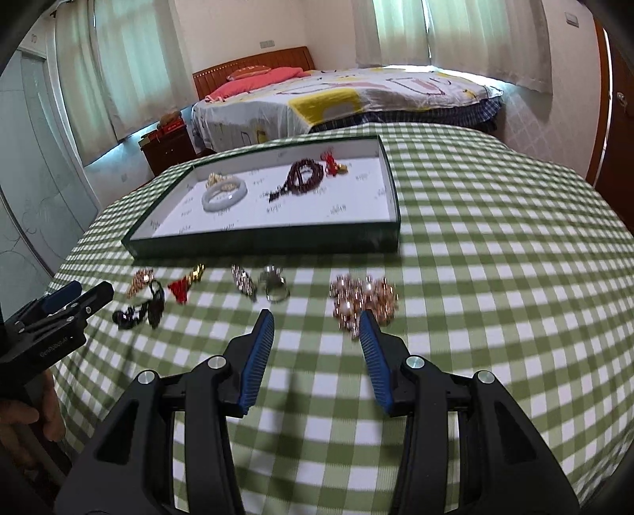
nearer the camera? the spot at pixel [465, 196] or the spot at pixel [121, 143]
the spot at pixel [465, 196]
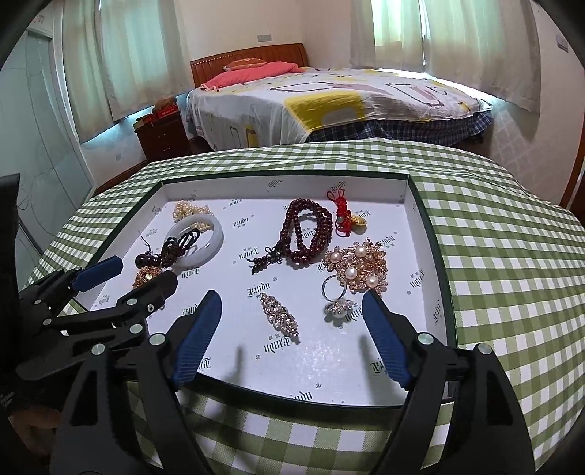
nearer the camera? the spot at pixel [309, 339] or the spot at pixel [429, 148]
the spot at pixel [309, 339]
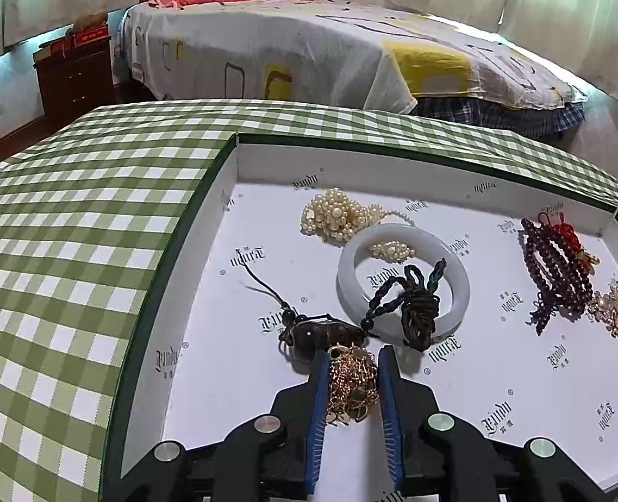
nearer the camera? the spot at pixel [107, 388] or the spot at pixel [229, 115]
the spot at pixel [107, 388]
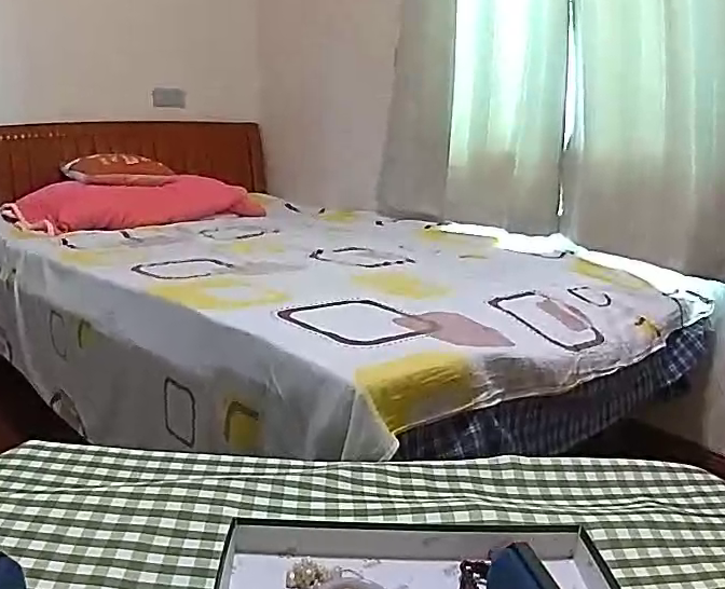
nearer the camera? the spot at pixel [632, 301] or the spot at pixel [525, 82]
the spot at pixel [632, 301]
